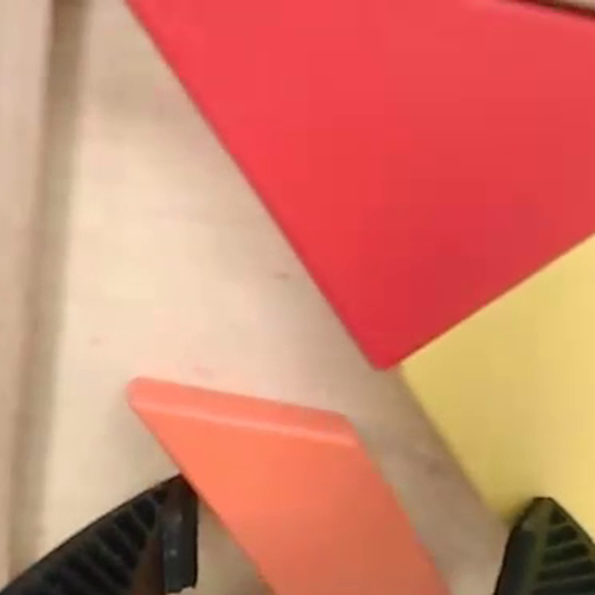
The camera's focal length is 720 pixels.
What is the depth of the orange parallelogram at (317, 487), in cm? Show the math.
Real size ≈ 2.6 cm
Endpoints: (240, 546), (367, 451)
Size in the image = sqrt((367 - 240)^2 + (546 - 451)^2) = 159 px
Depth = focal length * real size / size in the image = 720 * 2.6 / 159 = 11.8 cm
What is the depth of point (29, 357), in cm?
10.6
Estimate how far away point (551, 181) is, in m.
0.101
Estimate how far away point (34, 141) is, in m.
0.091
